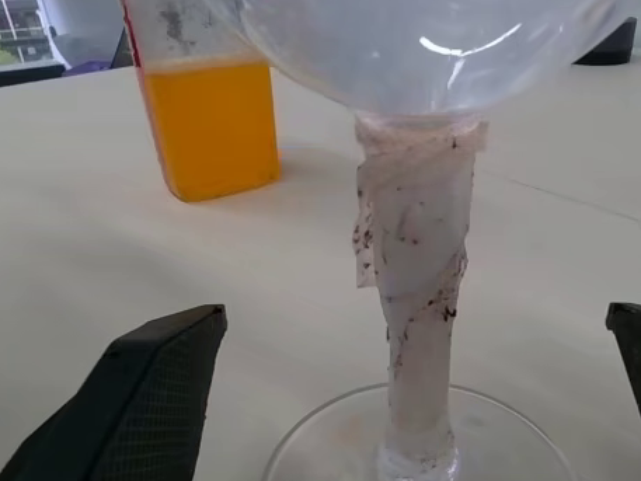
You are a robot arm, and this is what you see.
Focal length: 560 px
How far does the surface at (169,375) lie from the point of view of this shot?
7.6 centimeters
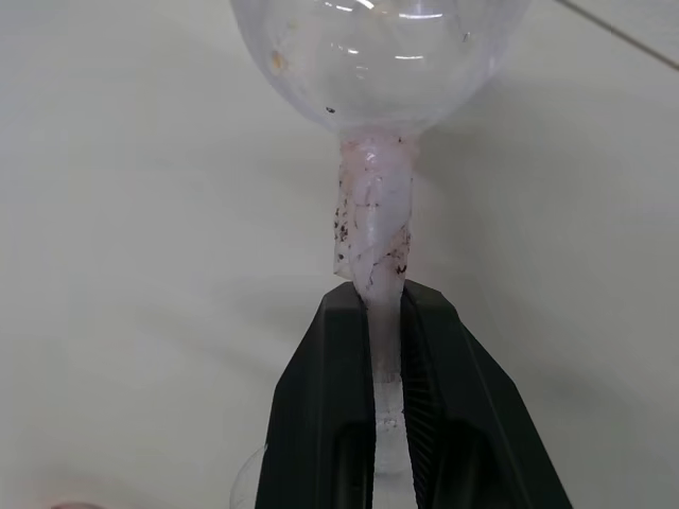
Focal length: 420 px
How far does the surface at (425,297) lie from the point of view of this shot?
8.3 centimeters
